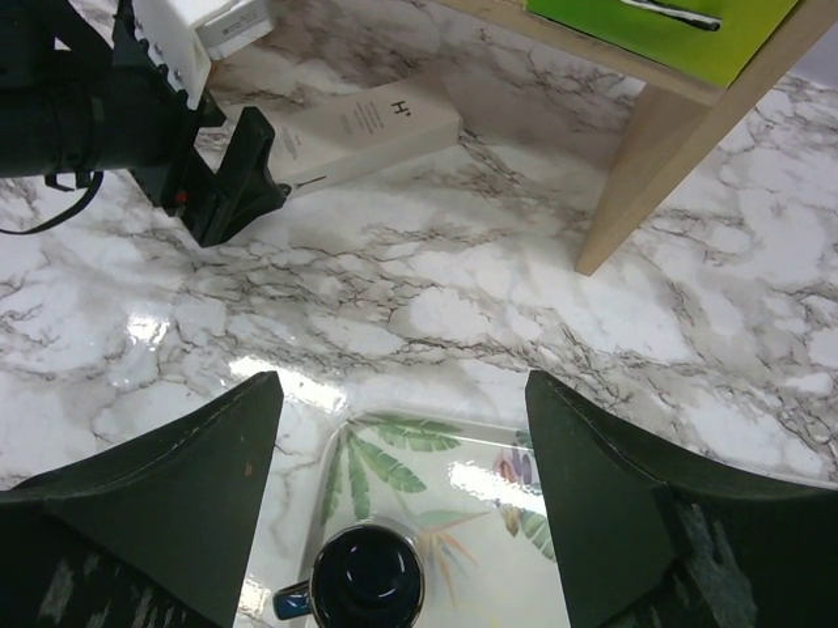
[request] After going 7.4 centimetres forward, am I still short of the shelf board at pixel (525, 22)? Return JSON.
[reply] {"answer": true}
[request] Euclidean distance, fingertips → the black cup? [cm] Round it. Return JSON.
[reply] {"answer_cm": 20}
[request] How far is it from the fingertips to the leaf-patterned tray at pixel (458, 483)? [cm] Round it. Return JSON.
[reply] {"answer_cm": 25}
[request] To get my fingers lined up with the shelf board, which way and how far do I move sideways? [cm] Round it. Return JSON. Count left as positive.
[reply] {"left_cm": -6}
